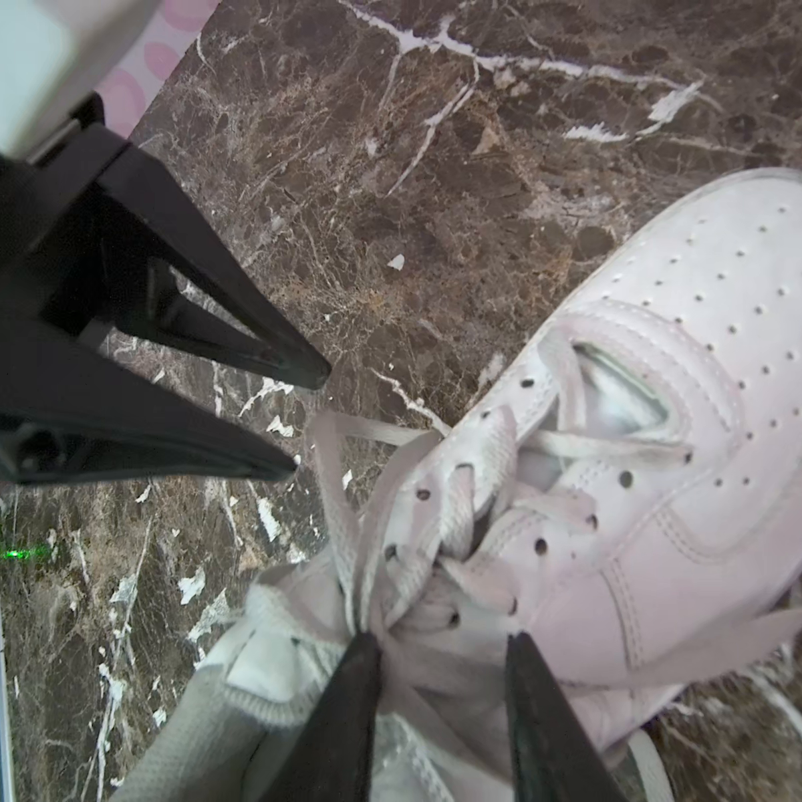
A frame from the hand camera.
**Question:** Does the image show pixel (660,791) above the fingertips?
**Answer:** No.

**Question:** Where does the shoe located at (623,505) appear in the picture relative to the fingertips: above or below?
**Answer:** The shoe located at (623,505) appears above the fingertips in the picture.

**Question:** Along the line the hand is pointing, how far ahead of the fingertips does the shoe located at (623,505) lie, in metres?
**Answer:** 0.024 metres from the fingertips.

